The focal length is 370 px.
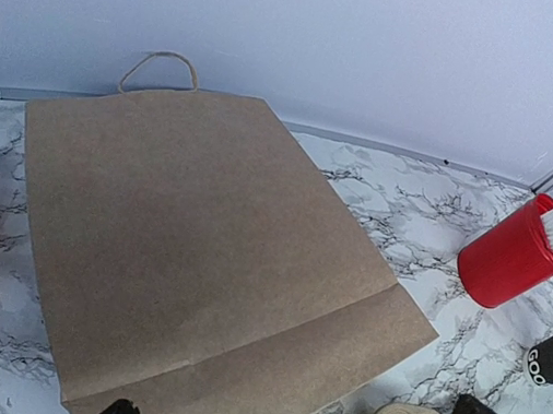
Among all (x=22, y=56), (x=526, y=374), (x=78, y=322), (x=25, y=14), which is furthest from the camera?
(x=526, y=374)

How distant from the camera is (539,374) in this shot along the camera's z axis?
390mm

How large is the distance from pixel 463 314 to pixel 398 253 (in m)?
0.128

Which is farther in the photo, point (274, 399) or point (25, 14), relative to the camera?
point (25, 14)

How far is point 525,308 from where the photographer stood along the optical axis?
19.41 inches

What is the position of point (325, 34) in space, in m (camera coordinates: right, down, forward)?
(0.059, -0.217, 0.428)

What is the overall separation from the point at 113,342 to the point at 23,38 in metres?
0.404

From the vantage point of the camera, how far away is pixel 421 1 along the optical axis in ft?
1.282

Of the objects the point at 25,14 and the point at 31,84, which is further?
the point at 31,84

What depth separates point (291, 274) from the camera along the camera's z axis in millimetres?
255

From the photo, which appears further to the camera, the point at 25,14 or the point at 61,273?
the point at 25,14

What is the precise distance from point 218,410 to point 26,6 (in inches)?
18.15

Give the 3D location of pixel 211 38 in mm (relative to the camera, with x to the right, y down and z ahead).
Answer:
(-80, -205, 415)

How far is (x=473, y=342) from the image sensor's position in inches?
16.51

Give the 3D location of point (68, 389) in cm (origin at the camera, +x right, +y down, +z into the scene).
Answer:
(-11.2, 9.4, 15.8)

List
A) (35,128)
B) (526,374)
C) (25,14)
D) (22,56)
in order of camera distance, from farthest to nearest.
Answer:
(526,374) > (22,56) > (25,14) > (35,128)

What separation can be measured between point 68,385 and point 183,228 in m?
0.126

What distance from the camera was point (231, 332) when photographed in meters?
0.214

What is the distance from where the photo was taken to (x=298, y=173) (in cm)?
33.8

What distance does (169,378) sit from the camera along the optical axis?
18.4 cm

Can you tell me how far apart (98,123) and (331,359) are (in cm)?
25.4

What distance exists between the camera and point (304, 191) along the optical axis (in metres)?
0.322

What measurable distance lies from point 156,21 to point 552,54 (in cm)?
58.8
